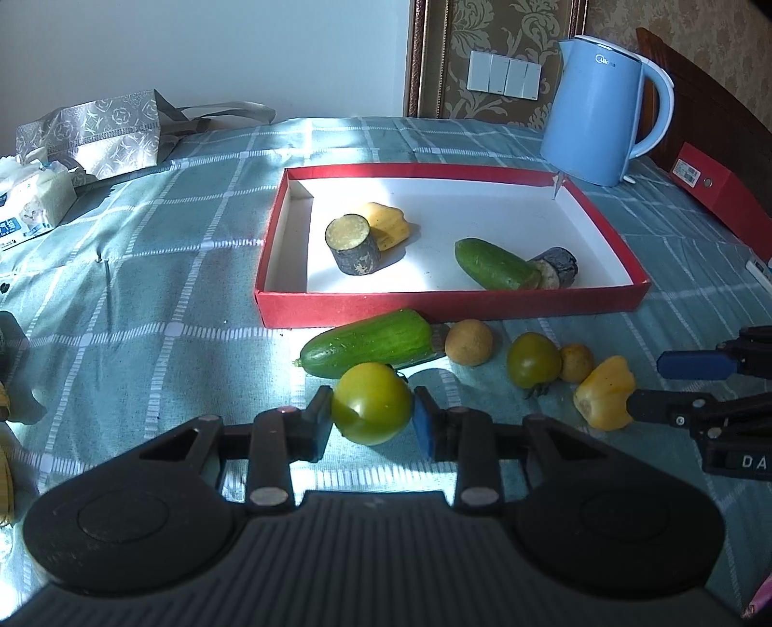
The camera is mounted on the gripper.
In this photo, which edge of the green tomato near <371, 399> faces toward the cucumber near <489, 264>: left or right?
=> right
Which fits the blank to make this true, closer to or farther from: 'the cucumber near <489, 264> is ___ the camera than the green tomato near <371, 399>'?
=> farther from
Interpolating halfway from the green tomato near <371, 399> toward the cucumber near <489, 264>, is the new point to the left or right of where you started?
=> right
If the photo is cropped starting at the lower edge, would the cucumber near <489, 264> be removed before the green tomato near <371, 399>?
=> no
